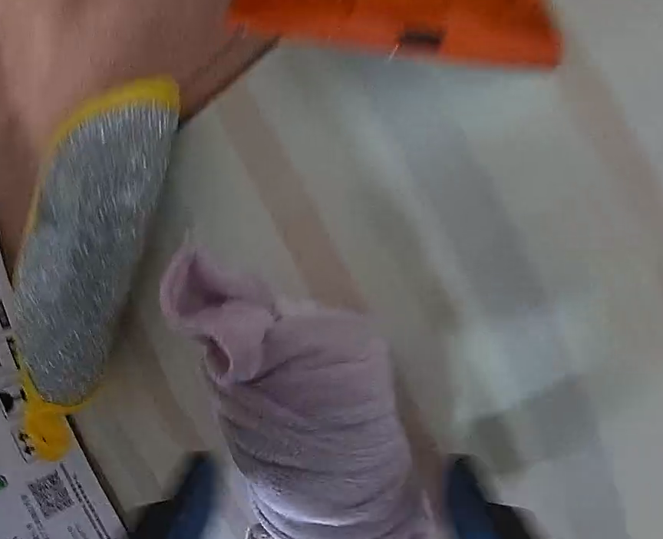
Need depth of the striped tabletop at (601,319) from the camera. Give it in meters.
0.101 m
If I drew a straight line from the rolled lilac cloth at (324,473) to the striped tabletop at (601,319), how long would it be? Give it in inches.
3.0 in
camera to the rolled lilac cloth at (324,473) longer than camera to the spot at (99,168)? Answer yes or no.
no
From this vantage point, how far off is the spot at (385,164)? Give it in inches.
4.7 in
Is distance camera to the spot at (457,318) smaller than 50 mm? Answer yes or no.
no
